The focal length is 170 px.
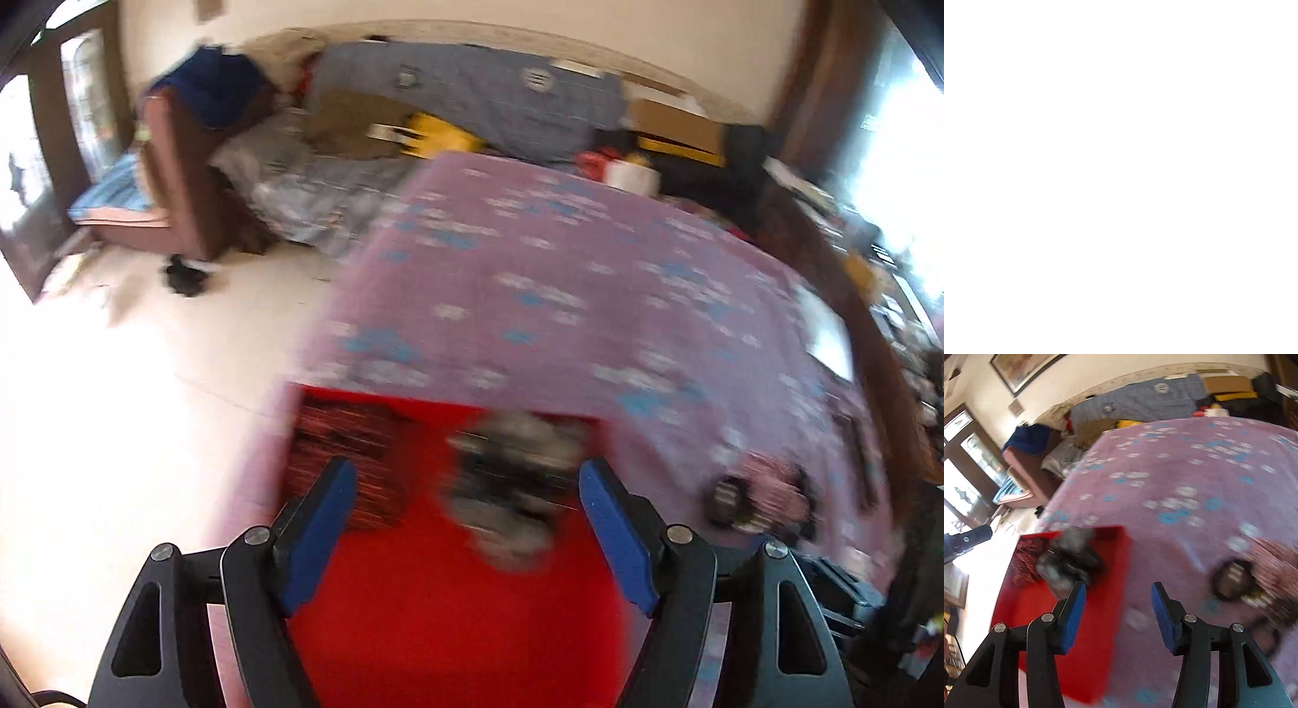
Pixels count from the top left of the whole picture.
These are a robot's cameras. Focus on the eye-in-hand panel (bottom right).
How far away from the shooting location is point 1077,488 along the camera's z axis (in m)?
0.40

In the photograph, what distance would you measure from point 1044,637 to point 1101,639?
14.6 centimetres

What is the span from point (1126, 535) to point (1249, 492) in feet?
0.73

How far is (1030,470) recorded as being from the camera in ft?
4.81

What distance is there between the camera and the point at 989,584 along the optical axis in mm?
1664

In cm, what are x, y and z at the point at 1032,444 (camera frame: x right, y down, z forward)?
(-87.1, -87.2, 133.2)

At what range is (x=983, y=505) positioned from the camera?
8.148 feet

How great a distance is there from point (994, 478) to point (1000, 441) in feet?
2.68

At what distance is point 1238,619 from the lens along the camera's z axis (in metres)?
0.13

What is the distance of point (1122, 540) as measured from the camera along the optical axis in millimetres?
215

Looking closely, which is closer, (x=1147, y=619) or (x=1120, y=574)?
(x=1147, y=619)

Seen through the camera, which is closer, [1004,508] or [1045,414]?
[1045,414]

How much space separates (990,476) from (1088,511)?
3.60 meters

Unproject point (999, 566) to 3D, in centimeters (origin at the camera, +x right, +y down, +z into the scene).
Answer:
(-162.8, 44.6, 177.7)

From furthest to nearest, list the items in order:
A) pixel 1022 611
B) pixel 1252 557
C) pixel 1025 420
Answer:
pixel 1025 420, pixel 1022 611, pixel 1252 557

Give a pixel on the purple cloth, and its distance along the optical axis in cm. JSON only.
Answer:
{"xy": [1175, 477], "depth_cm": 29.8}

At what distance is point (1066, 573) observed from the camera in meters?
0.21

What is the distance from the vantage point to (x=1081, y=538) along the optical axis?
20.8cm
